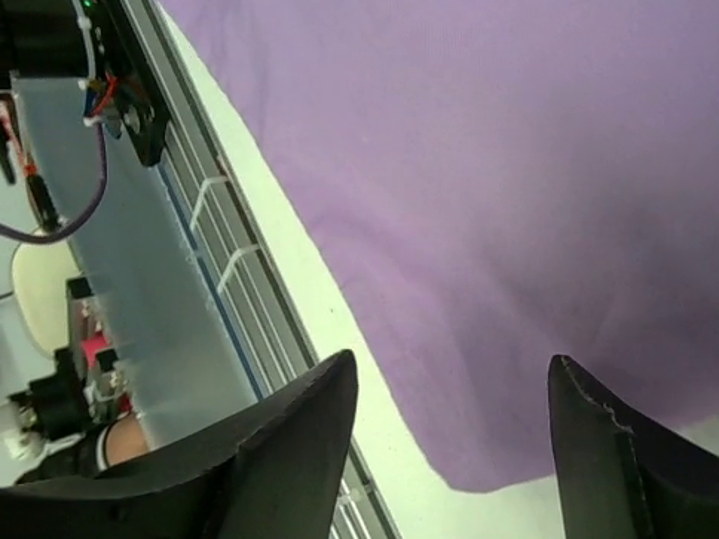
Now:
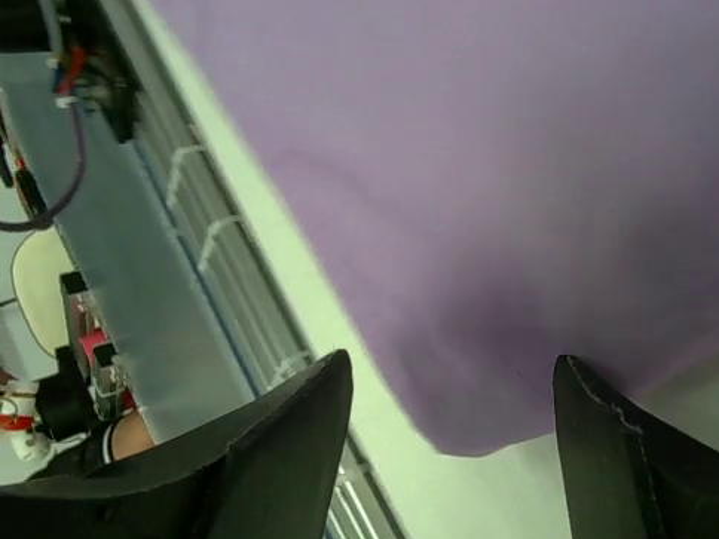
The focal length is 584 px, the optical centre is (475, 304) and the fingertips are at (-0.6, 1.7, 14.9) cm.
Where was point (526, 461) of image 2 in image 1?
[528, 497]
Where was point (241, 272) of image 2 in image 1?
[259, 297]
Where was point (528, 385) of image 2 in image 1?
[534, 431]
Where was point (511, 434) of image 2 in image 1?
[515, 473]
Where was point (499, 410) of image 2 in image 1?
[505, 446]
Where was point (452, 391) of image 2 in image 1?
[459, 424]
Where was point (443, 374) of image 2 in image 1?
[450, 404]
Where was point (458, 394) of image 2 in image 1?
[465, 427]
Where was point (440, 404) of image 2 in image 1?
[447, 436]
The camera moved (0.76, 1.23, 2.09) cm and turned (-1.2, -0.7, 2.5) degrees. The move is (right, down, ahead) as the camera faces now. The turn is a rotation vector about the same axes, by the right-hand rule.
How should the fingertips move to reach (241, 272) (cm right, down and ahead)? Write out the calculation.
Same point in image 1: (259, 297)
Lens distortion: small
With the camera's turn undone = (259, 297) rotated by (1.2, 0.7, -2.5) degrees = (267, 294)
Shift in x = 267 - 241 = 26 px
Pixels from centre = 267 - 475 = -208 px
Depth = (focal length × move right - pixels from centre × move ahead) / shift = (584 × 0.76 - (-208) × 2.09) / 26 = (443.84 - (-434.72)) / 26 = 878.56 / 26 = 33.8 cm
Right of the camera ≈ -13.7 cm
Down from the camera ≈ -1.9 cm
From the fingertips = (right, down, depth) - fingertips = (-13.7, -1.9, 33.8) - (-0.6, 1.7, 14.9) = (-13.1, -3.6, 18.9) cm
Would closing now pinch that exact spot? no
